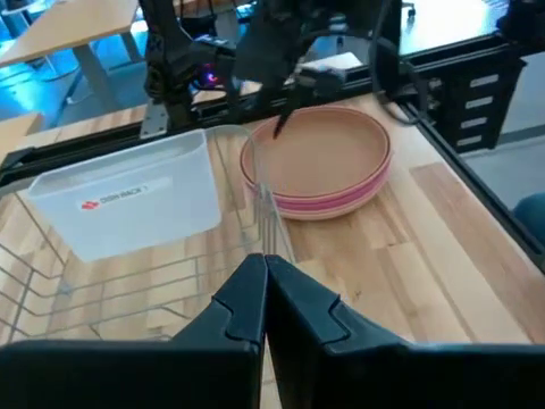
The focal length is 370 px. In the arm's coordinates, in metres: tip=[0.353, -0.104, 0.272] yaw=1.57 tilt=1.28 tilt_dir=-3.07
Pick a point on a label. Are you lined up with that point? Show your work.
Label: pixel (89, 205)
Going straight down, the gripper lands: below the picture
Gap right in the picture: about -0.192 m
Gap up in the picture: about 0.239 m
Picture right, in the arm's axes = (cos(yaw), sin(yaw)) = (cos(1.57), sin(1.57)) = (0.001, 1.000)
Picture up, in the arm's axes = (-sin(yaw), cos(yaw)) = (-1.000, 0.001)
Move = gap right * picture right + gap up * picture up = -0.192 * (0.001, 1.000) + 0.239 * (-1.000, 0.001) = (-0.239, -0.192) m
New position = tip + move = (0.353, -0.104) + (-0.239, -0.192) = (0.114, -0.296) m
Distance to move = sqrt((-0.239)^2 + (-0.192)^2) = 0.307 m
Lined up (within 0.02 m)? 0.307 >= 0.02, so no
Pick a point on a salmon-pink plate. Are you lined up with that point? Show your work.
Salmon-pink plate: pixel (324, 159)
Going straight down, the gripper lands: below the picture
Gap right in the picture: about 0.075 m
Gap up in the picture: about 0.366 m
Picture right, in the arm's axes = (cos(yaw), sin(yaw)) = (cos(1.57), sin(1.57)) = (0.001, 1.000)
Picture up, in the arm's axes = (-sin(yaw), cos(yaw)) = (-1.000, 0.001)
Move = gap right * picture right + gap up * picture up = 0.075 * (0.001, 1.000) + 0.366 * (-1.000, 0.001) = (-0.366, 0.075) m
New position = tip + move = (0.353, -0.104) + (-0.366, 0.075) = (-0.013, -0.029) m
Distance to move = sqrt((-0.366)^2 + 0.075^2) = 0.374 m
Lined up (within 0.02 m)? 0.374 >= 0.02, so no
